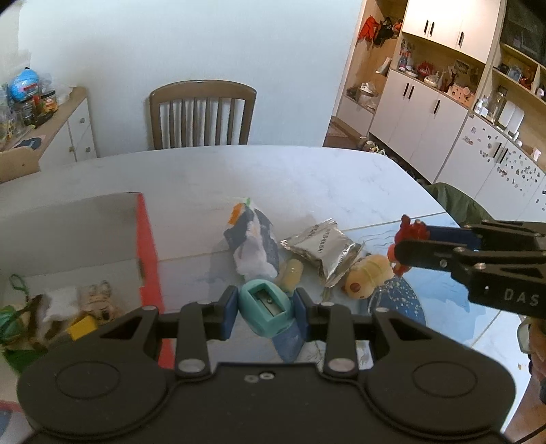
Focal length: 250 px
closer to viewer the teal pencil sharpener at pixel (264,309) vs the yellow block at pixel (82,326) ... The teal pencil sharpener
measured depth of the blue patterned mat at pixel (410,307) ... 32.6 cm
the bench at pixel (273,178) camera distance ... 47.8 cm
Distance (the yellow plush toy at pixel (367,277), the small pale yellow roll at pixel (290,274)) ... 9.7 cm
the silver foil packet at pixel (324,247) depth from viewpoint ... 33.6 cm
